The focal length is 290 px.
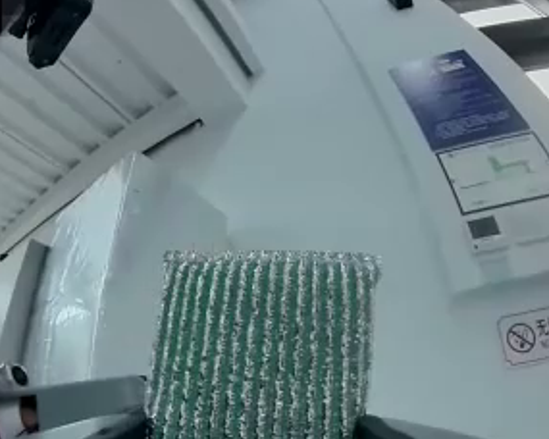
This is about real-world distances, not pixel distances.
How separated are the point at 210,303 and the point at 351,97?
114.5cm

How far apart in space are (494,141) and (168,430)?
0.933 meters

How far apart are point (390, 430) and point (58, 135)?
2154mm

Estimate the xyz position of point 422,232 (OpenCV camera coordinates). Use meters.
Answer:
(0.376, 0.023, 0.708)

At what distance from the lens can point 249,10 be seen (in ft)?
7.119

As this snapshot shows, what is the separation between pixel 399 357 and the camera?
1.882 feet

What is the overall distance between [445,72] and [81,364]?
128.4 cm

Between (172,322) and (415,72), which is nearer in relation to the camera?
(172,322)

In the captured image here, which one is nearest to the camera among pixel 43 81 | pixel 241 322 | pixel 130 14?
pixel 241 322

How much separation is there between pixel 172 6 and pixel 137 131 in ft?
2.576

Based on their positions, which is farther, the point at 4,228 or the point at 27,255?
the point at 4,228

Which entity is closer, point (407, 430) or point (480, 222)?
point (407, 430)

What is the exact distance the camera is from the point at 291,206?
0.919 metres

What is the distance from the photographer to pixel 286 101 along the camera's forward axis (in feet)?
4.059

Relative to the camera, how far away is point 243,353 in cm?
8.8

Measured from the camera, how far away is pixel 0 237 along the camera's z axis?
2.164 meters

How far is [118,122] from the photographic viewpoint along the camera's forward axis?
5.211 ft

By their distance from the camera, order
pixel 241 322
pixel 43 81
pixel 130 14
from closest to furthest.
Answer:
pixel 241 322 < pixel 130 14 < pixel 43 81

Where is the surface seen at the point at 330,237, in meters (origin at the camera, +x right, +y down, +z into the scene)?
(0.156, 0.049, 0.806)

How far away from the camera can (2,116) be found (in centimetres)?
137.7

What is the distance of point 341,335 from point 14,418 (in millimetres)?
191

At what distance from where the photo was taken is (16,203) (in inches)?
75.95

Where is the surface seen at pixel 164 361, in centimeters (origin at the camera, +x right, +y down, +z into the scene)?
(-3.7, 4.8, 8.6)
